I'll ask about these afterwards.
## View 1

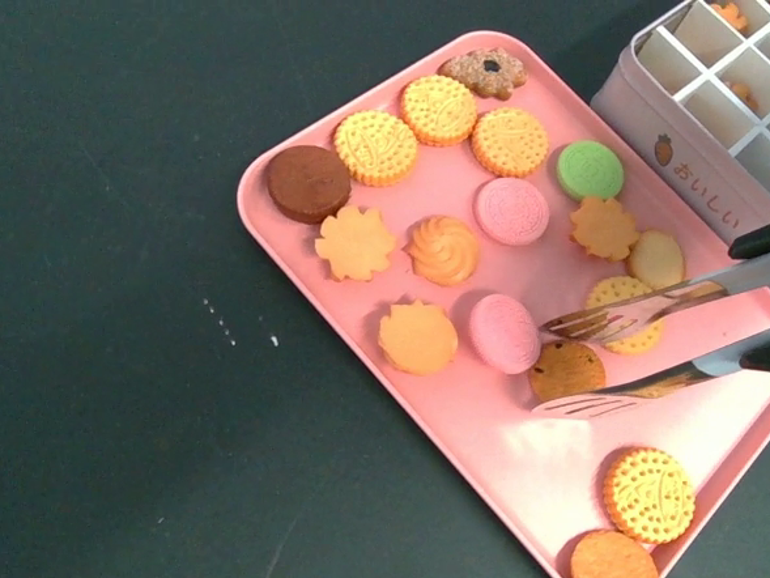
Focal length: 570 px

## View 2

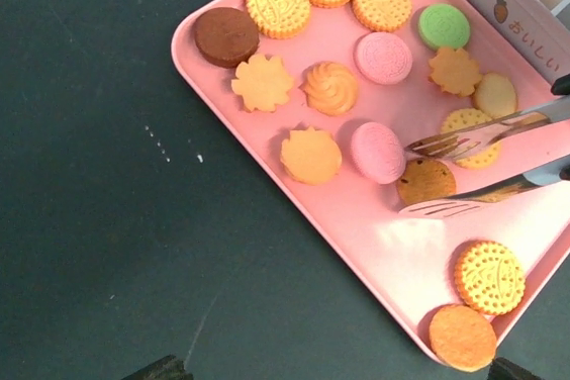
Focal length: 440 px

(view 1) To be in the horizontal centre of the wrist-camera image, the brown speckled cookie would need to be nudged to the left.
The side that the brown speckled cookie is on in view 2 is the right.
